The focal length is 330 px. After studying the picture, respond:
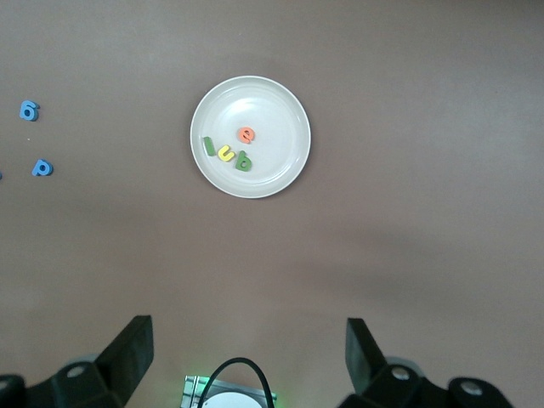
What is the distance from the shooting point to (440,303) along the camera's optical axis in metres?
0.629

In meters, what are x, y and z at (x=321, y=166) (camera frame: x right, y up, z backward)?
(0.083, 0.068, -0.574)

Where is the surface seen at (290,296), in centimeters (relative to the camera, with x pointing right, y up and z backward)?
(3.1, -17.5, -63.4)

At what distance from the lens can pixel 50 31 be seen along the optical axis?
533 millimetres

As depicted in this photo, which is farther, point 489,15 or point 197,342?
point 197,342

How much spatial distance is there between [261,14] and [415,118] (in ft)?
0.995

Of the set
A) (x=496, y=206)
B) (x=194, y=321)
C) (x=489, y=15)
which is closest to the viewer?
(x=489, y=15)

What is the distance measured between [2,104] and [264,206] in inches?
19.17

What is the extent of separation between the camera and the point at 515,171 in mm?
567

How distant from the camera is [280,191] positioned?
587mm

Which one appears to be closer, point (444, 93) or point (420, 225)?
point (444, 93)

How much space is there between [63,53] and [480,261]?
0.820 meters

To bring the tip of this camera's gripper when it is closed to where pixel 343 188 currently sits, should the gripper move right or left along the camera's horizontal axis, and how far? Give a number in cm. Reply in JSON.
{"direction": "right", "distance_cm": 13.4}

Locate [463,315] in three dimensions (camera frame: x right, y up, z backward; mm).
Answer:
(368, -214, -633)

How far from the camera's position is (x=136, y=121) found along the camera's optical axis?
1.854ft

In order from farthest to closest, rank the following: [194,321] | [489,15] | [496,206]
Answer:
[194,321], [496,206], [489,15]

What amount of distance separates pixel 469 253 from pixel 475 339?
0.184 meters

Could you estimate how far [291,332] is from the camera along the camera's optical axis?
0.652 metres

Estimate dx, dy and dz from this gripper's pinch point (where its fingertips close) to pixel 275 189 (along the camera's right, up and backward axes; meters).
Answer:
(0.014, 0.088, -0.404)

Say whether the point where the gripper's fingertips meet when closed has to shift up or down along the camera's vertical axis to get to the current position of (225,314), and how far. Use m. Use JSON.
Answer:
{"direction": "down", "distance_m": 0.157}

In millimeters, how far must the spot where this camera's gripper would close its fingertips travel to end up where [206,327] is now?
540

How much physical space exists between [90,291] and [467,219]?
2.389 ft

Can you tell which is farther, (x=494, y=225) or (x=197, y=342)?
(x=197, y=342)

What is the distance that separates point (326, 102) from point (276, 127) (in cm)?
9.3

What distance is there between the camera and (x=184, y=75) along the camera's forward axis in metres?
0.545

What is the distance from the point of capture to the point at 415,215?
59.0cm

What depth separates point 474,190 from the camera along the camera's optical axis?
577 mm
